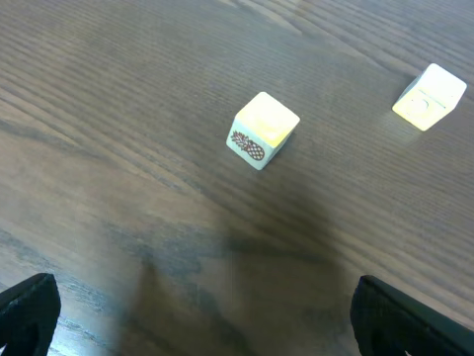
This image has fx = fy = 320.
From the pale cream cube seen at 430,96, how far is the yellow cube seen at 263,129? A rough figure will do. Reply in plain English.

The estimated distance from the yellow cube seen at 263,129 to the pale cream cube seen at 430,96 is 13 centimetres.

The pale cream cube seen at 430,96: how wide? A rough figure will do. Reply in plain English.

A grasp on the pale cream cube seen at 430,96 requires a jaw opening of about 3 centimetres.

